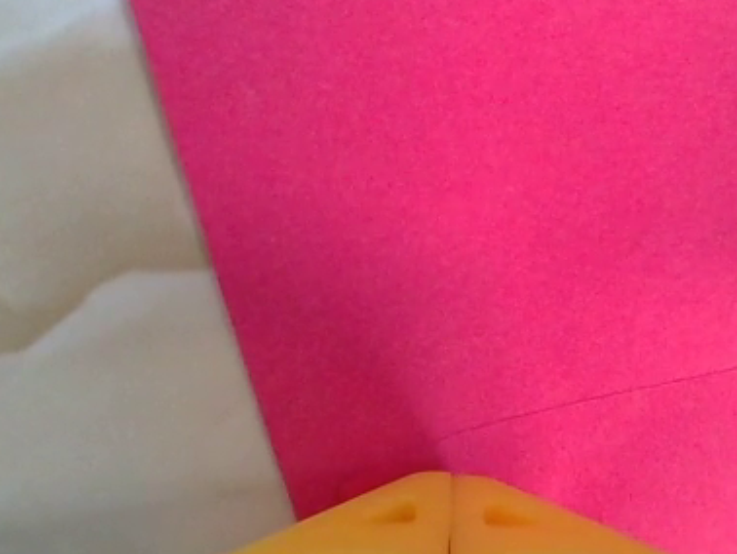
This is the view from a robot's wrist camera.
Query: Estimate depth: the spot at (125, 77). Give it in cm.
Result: That's 7.8 cm.
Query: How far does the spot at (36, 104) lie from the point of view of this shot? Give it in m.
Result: Somewhere near 0.077 m.
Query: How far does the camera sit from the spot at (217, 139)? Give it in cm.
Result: Somewhere near 8.2 cm.
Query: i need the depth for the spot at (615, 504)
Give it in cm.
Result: It's about 10.5 cm away.
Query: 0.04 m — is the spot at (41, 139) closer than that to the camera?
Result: No.
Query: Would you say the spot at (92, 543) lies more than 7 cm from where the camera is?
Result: Yes.
